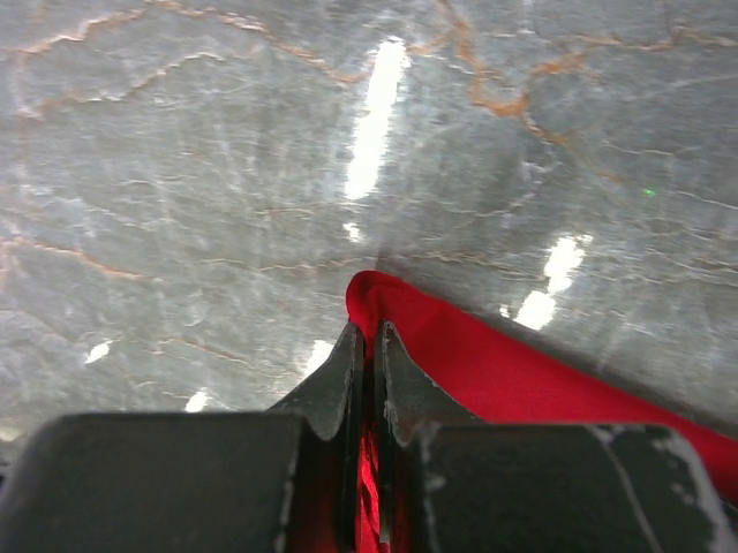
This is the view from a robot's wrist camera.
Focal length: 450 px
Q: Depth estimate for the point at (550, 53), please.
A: about 0.120 metres
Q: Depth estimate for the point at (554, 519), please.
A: about 0.030 metres
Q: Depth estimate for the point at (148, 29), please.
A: about 0.149 metres
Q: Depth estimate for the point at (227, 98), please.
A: about 0.152 metres
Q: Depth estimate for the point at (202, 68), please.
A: about 0.150 metres
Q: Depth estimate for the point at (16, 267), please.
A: about 0.223 metres
